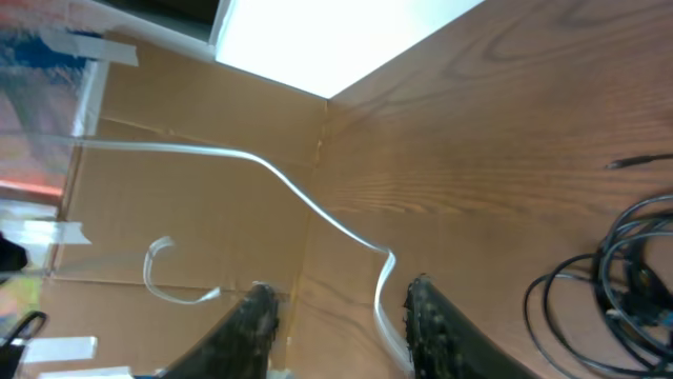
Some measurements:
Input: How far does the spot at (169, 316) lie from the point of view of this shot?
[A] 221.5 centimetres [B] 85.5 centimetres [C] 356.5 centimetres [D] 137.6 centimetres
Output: [B] 85.5 centimetres
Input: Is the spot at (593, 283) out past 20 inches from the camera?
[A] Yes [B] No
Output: [B] No
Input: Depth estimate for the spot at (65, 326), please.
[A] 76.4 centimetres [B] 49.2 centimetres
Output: [A] 76.4 centimetres
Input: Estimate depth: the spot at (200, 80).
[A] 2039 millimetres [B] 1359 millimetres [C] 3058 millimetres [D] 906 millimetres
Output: [D] 906 millimetres
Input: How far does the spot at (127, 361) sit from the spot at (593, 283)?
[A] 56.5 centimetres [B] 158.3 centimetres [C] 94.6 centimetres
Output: [C] 94.6 centimetres
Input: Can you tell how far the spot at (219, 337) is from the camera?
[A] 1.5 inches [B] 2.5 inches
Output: [B] 2.5 inches
